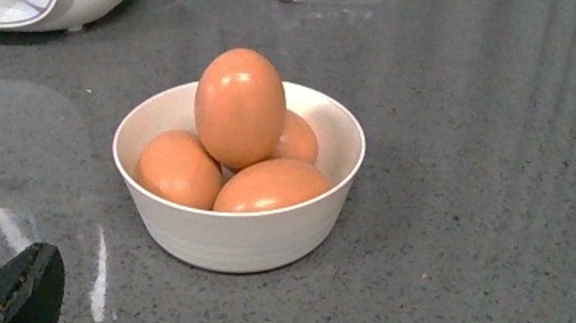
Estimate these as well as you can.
Would the gripper still be short of the egg at x=240, y=93 after advancing 0.3 m in the direction it points? Format: JSON
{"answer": false}
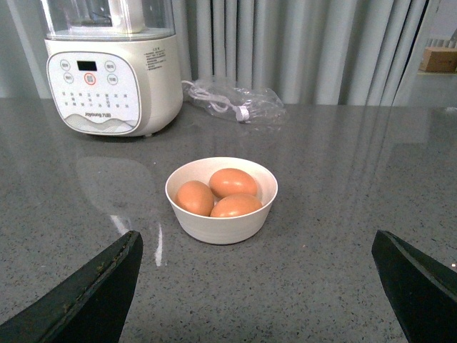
Would the gripper still be short of the egg at x=240, y=204 after advancing 0.37 m in the direction it points? Format: JSON
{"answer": false}
